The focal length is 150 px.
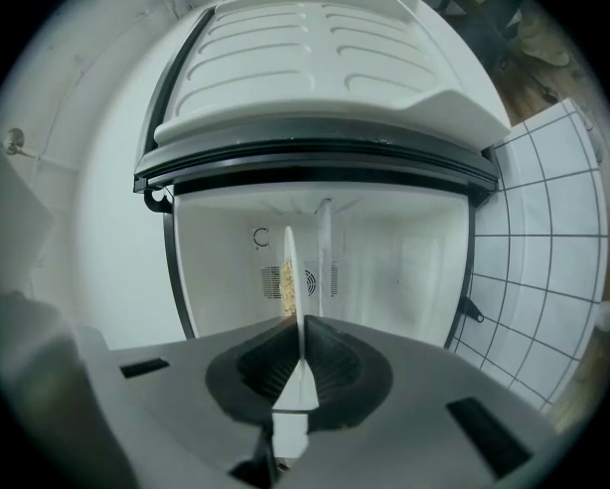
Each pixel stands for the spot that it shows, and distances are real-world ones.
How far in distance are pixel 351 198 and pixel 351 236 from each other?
190 mm

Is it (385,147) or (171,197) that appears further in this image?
(171,197)

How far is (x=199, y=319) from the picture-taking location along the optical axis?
0.576 feet

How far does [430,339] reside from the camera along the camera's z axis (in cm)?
21.0

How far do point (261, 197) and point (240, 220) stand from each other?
0.169m

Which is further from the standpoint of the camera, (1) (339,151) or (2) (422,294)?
(2) (422,294)

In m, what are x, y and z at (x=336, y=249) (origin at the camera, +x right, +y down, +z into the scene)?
(0.076, 0.013, 0.359)

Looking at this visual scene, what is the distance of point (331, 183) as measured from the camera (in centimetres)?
15.0

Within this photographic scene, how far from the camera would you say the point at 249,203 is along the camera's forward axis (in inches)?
7.46

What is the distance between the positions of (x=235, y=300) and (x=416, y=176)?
1.196 feet

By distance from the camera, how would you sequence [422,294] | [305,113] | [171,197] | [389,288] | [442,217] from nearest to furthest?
[305,113], [171,197], [442,217], [422,294], [389,288]

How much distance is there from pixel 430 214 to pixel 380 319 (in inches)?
12.20

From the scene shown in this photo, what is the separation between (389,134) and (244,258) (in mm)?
342

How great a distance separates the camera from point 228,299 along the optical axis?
0.253 m

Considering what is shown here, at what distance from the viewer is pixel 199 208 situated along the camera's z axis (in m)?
0.174

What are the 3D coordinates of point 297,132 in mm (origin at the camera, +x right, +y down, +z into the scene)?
(-5, -80, 93)

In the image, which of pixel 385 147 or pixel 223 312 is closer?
pixel 385 147

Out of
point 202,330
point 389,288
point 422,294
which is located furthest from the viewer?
point 389,288

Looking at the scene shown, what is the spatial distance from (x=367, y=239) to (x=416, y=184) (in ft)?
0.702

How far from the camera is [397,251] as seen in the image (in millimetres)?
335

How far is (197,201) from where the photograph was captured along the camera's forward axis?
0.155 m

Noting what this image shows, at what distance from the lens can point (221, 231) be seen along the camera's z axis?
0.238m

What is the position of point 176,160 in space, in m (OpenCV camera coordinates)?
(-0.110, -0.072, 0.094)
